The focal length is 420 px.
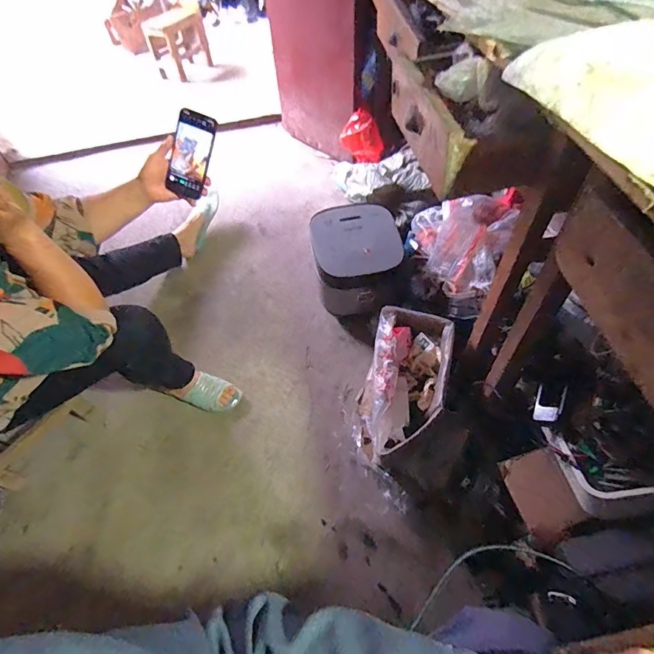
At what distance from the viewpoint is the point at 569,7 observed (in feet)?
2.14

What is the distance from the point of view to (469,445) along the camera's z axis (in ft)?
3.21

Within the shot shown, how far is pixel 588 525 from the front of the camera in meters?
0.73

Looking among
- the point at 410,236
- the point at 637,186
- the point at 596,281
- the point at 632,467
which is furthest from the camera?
the point at 410,236

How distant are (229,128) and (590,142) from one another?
5.850ft

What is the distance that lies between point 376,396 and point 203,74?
227.9 cm

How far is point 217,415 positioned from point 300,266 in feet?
1.96

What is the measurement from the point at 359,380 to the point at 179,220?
3.111 feet

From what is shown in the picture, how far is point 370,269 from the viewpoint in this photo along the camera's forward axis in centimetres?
123.2

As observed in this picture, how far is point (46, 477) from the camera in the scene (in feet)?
3.54

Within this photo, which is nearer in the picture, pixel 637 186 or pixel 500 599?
pixel 637 186

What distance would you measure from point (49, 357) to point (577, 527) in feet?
3.11

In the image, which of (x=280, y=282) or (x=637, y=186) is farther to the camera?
(x=280, y=282)

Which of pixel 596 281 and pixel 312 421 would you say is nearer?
pixel 596 281

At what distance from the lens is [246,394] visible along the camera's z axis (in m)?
1.23

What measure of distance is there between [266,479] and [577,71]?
102.9 cm

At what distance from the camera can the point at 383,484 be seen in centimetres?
103.4

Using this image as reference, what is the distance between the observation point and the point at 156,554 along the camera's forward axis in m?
1.01

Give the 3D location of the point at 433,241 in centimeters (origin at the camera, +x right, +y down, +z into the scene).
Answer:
(30.7, -24.8, 121.1)

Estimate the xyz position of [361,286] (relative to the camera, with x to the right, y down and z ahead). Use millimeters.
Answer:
(103, -122, 1257)

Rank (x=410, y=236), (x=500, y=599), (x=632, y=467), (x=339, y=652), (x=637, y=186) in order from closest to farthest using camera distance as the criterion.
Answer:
1. (x=339, y=652)
2. (x=637, y=186)
3. (x=632, y=467)
4. (x=500, y=599)
5. (x=410, y=236)

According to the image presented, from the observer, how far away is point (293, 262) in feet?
4.96

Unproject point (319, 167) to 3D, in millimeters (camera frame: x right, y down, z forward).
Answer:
(-30, -682, 1796)
